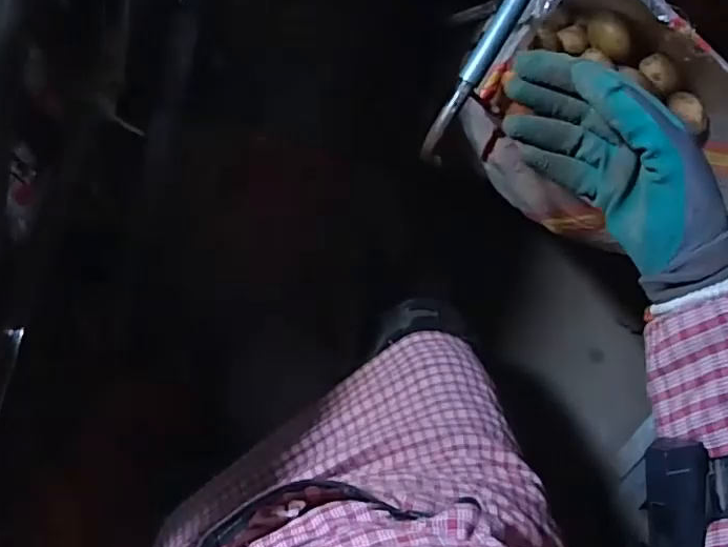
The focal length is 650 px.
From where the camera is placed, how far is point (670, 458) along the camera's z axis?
12.39 inches

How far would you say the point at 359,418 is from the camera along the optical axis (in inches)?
25.54

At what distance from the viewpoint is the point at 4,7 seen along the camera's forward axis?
36.4 centimetres

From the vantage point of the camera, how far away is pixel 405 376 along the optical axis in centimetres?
67.0

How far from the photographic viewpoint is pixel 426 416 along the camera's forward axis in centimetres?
61.0

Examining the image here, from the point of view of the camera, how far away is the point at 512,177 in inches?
25.72

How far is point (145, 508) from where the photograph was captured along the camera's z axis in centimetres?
98.4

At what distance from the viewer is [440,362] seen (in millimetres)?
672
